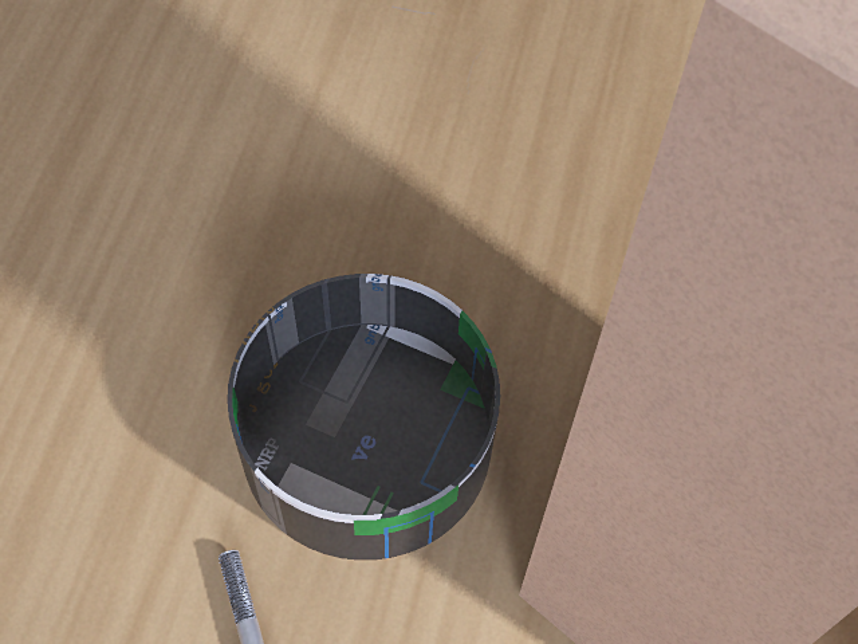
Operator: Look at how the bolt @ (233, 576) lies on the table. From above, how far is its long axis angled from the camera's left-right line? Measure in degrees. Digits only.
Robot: 71
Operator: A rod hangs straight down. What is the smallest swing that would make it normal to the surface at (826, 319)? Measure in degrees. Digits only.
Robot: 90
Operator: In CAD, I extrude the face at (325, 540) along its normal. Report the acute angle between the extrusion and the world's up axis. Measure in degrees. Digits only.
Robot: 90
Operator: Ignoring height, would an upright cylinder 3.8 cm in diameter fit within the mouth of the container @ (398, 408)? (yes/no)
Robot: Yes
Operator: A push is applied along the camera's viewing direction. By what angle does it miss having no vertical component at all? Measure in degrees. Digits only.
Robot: 61
